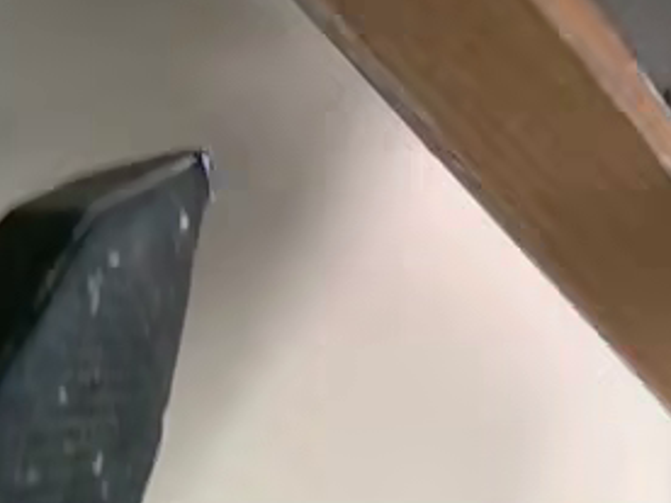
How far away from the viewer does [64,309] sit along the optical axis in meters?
0.068

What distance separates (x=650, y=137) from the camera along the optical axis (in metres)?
0.094

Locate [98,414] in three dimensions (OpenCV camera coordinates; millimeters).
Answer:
(-17, 12, 76)

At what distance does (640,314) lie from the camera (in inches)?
4.38

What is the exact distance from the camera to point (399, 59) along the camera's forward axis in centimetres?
9.5

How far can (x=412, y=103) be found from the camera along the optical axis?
0.099 m

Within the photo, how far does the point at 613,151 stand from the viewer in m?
0.095

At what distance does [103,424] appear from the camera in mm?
77

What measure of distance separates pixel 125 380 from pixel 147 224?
1.3 centimetres

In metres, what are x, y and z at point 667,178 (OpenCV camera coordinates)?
(0.034, -0.007, 0.096)

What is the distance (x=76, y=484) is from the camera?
7.3cm

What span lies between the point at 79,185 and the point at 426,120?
35 millimetres

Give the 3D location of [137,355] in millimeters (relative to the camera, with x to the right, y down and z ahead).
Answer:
(-16, 8, 83)

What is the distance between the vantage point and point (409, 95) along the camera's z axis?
3.86 inches
